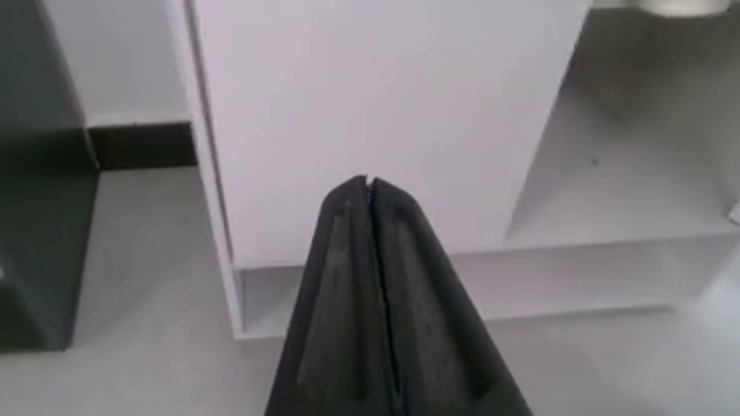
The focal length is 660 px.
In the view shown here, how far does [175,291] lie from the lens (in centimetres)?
63.2

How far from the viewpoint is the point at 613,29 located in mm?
682

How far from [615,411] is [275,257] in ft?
1.111

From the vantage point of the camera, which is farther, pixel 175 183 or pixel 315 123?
pixel 175 183

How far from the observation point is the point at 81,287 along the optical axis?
2.054 feet

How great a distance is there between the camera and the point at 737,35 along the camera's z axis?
562mm

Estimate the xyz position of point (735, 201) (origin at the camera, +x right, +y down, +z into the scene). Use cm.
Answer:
(30.2, -0.5, 56.9)

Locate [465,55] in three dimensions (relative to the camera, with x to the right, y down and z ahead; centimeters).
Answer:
(5.4, -8.8, 38.9)

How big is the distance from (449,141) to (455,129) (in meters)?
0.012

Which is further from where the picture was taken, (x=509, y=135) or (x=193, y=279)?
(x=193, y=279)

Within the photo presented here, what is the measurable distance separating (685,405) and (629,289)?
0.114 meters

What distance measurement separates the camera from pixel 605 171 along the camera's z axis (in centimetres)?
60.2

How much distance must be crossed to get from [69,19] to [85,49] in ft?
0.115

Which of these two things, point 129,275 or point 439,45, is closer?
point 439,45

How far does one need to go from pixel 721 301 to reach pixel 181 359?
535 millimetres

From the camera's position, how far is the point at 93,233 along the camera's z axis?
667 mm

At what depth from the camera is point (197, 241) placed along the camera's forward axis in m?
0.671

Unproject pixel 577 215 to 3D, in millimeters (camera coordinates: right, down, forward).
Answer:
(173, 7, 568)

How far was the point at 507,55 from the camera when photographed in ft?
1.292

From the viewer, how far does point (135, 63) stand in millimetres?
637

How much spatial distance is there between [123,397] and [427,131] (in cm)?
35.8
